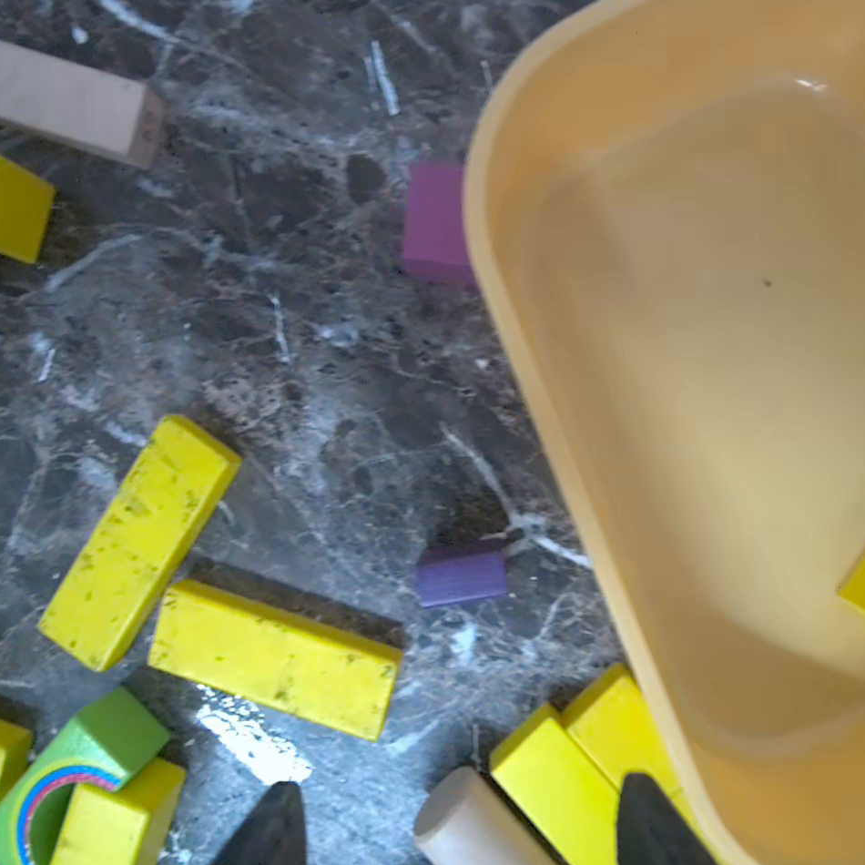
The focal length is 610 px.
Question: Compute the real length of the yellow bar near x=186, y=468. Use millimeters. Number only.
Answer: 93

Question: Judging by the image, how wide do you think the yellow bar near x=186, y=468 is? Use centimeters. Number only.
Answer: 3

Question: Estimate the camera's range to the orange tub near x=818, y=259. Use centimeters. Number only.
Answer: 22

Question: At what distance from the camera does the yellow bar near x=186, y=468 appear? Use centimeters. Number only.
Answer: 23

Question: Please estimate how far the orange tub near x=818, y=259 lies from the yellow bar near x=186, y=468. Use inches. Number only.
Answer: 9

